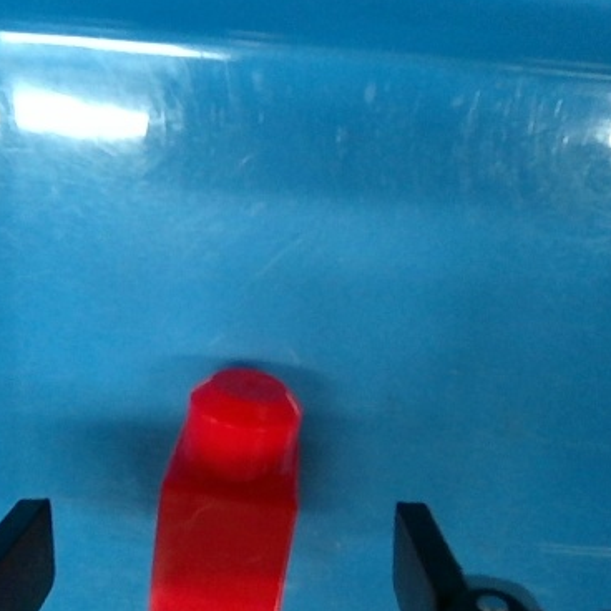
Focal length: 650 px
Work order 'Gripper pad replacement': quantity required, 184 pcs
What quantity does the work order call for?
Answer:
184 pcs
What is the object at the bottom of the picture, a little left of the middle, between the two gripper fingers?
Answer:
A red block with a rounded knob
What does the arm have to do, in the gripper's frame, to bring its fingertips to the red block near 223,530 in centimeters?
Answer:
0.2 centimeters to the right, 1.3 centimeters up and 2.0 centimeters back in the hand's frame.
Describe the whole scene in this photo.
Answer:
A glossy, scuffed blue surface fills the view, with bright light reflections near the top. A red block-like object with a rounded knob on its end sits near the bottom, between two black gripper fingers at the lower edge.
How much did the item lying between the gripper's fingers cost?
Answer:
The photo can't show what it cost, so I can't tell.
